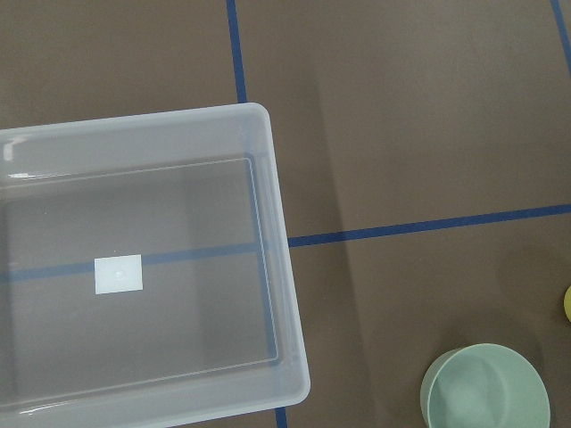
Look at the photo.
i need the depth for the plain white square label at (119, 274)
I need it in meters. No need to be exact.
Approx. 0.41 m.
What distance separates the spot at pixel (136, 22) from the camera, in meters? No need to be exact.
Approx. 0.46 m.
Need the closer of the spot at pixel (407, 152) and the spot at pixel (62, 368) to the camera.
The spot at pixel (62, 368).
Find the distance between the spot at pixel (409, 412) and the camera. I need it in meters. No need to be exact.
Approx. 0.42 m.
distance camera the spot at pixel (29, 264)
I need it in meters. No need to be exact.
Approx. 0.40 m.
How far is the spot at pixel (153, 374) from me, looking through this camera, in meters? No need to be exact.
Approx. 0.40 m.
